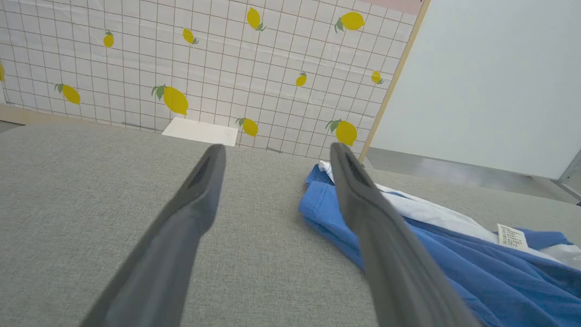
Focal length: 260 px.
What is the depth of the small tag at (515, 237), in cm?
25.1
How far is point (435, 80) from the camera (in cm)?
100.7
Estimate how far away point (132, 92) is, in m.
0.86
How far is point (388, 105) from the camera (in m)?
1.05
